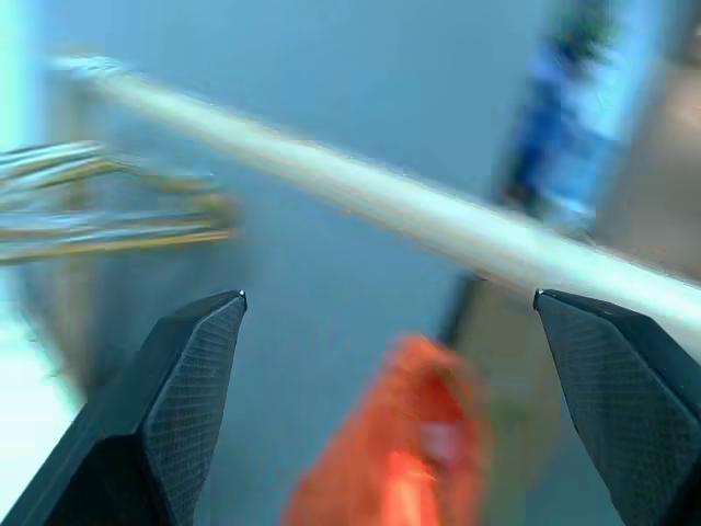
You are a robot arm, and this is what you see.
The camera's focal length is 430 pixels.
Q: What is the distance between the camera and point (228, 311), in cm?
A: 9.4 cm
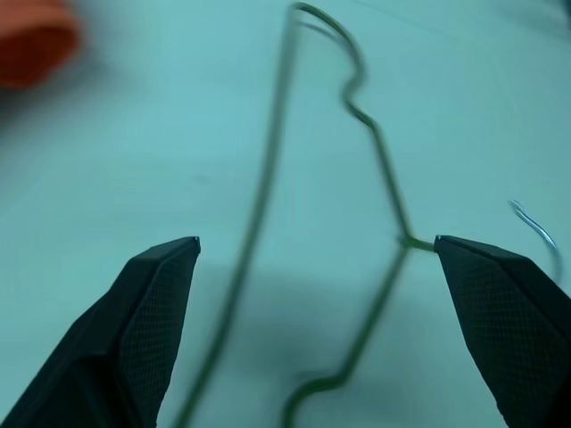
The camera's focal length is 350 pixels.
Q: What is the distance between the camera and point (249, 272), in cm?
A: 13.7 cm
